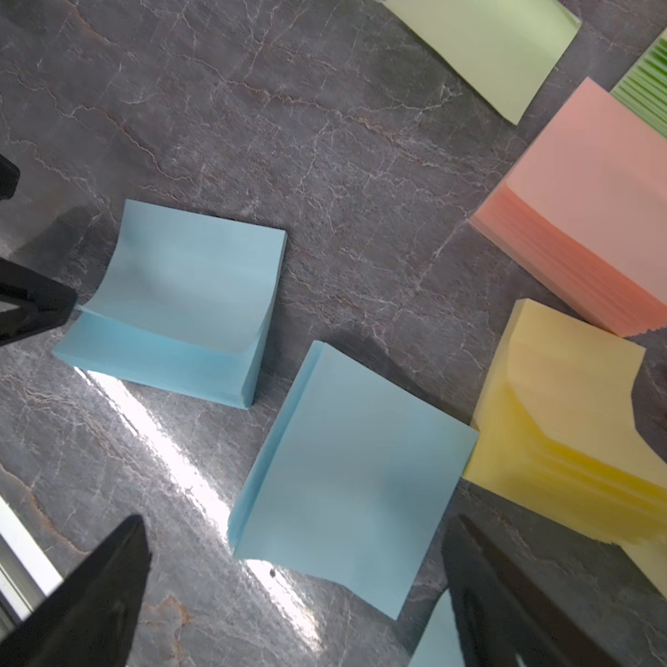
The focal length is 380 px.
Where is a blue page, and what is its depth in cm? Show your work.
Location: (367, 464)
Opposite edges: (266, 443), (439, 522)
Span in the image = √((439 − 266)² + (522 − 443)²) = 190 px
Real span ≈ 7.9 cm
Depth = focal length × real span ÷ span in the image = 380 × 7.9 ÷ 190 = 15.8 cm
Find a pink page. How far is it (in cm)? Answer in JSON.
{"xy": [600, 174], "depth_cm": 16.5}
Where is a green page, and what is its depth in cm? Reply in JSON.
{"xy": [500, 40], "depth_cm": 18.4}
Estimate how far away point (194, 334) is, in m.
0.16
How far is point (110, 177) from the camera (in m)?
0.19
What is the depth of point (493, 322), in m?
0.17
